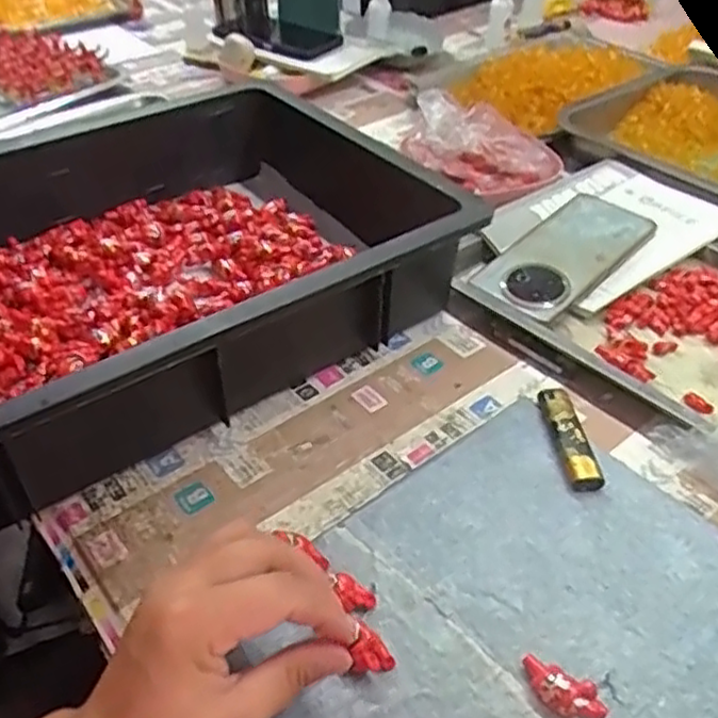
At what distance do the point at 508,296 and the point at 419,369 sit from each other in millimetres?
97

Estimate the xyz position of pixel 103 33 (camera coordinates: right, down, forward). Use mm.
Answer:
(-392, -500, 1137)

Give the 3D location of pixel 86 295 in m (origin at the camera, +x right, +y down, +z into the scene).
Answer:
(-0.208, -0.048, 0.565)

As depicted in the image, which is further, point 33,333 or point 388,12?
point 388,12

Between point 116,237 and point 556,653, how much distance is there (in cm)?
45.5

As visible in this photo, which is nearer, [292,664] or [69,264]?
[292,664]

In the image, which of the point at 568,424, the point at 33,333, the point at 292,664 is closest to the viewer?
the point at 292,664

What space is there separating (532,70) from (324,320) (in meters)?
0.52

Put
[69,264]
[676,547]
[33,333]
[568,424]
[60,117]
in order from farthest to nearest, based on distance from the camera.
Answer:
[60,117] → [69,264] → [33,333] → [568,424] → [676,547]

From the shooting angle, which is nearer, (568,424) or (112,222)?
(568,424)

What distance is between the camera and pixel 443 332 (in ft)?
1.83

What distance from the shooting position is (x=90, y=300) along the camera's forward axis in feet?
1.79

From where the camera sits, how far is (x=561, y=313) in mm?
558

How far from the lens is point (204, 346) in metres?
0.42

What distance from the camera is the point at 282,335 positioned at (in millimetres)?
458

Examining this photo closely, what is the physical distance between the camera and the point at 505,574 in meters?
0.40

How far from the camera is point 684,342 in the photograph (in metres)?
0.54

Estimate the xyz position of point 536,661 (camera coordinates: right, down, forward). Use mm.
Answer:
(85, 145, 356)

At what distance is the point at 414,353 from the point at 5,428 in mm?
281

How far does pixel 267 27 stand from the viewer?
3.304 feet

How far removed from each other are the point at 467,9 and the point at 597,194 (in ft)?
1.86

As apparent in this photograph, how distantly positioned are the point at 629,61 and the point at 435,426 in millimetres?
629

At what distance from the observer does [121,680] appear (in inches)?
11.84
